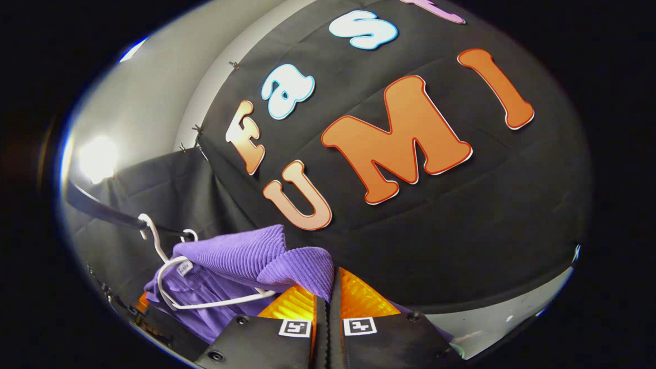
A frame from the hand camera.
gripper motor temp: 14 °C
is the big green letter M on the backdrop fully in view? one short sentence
The big M is fully in view, but it's orange, not green.
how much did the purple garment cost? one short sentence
Can't tell its price from a photo.
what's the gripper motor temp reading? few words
14 °C
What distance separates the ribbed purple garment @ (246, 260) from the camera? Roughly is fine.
Close to 12 cm.
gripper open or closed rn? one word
Closed
